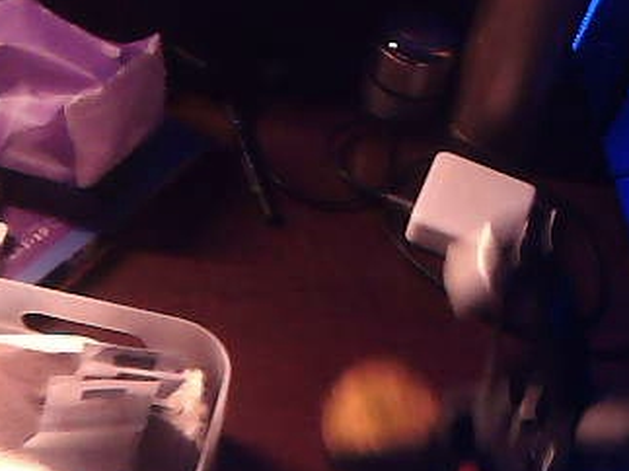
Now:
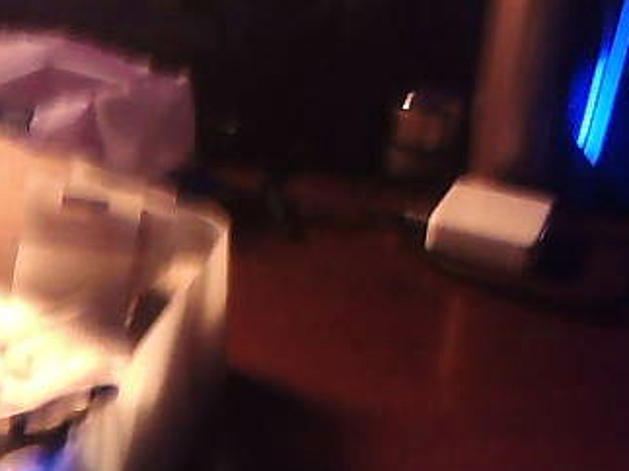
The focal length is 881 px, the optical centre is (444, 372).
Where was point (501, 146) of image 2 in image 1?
[493, 97]
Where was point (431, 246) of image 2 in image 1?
[411, 239]
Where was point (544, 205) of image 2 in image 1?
[526, 196]
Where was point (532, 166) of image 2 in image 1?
[524, 124]
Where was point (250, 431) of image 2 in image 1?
out of view
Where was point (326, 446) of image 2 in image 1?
out of view
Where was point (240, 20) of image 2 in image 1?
out of view
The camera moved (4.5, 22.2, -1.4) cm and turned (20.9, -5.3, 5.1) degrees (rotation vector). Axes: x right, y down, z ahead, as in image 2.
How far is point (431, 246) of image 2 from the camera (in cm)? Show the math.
Same point in image 1: (411, 239)
Lens distortion: small
Without the rotation = (411, 239) rotated by (-20.9, 5.3, -5.1) degrees = (496, 564)
Shift in y = 564 - 246 = 318 px
Pixels from centre = 564 - 372 = 192 px
Depth = (focal length * move down - pixels from centre * move ahead) / shift = (881 * 22.2 - 192 * (-1.4)) / 318 = (19558.2 - (-268.8)) / 318 = 19827 / 318 = 62.3 cm
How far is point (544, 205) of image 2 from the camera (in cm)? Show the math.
Same point in image 1: (526, 196)
Lens distortion: small
Without the rotation = (526, 196) rotated by (-20.9, 5.3, -5.1) degrees = (607, 510)
Shift in y = 510 - 205 = 305 px
Pixels from centre = 510 - 372 = 138 px
Depth = (focal length * move down - pixels from centre * move ahead) / shift = (881 * 22.2 - 138 * (-1.4)) / 305 = (19558.2 - (-193.2)) / 305 = 19751.4 / 305 = 64.8 cm
